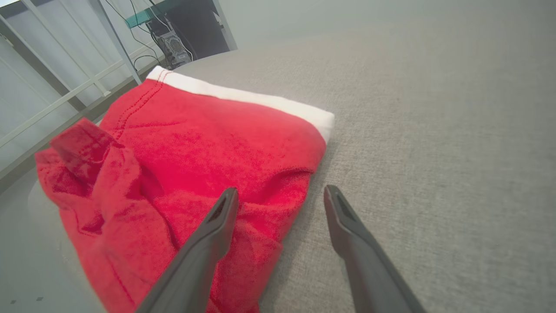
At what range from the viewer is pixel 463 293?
3.36 inches

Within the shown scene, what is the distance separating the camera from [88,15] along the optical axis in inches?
57.20

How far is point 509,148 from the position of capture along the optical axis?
0.11 m

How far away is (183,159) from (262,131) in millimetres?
53

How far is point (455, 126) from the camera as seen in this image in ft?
0.42

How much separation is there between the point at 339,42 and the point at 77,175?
12.07 inches

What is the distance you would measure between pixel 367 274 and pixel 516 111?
14.6 cm

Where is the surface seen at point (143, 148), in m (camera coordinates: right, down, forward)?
(-0.089, -0.018, 0.141)

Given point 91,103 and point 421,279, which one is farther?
point 91,103

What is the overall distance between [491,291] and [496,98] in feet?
0.40

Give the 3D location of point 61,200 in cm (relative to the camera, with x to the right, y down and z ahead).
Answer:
(-13.1, 1.5, 12.6)

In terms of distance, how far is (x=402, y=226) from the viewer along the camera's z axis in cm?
10.7

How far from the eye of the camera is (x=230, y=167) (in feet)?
0.42

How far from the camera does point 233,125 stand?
140 mm

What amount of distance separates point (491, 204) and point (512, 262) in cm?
2.6

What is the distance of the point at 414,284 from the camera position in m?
0.09

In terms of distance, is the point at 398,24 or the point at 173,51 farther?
the point at 173,51

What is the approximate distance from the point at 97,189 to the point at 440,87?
24.0cm

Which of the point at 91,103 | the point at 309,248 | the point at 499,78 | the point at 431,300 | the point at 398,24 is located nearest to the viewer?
the point at 431,300

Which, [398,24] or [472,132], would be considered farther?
[398,24]

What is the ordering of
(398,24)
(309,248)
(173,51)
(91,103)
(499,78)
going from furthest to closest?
(91,103) → (173,51) → (398,24) → (499,78) → (309,248)

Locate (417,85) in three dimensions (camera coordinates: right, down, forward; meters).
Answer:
(0.109, -0.070, 0.165)

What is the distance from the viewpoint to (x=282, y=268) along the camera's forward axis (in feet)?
0.39
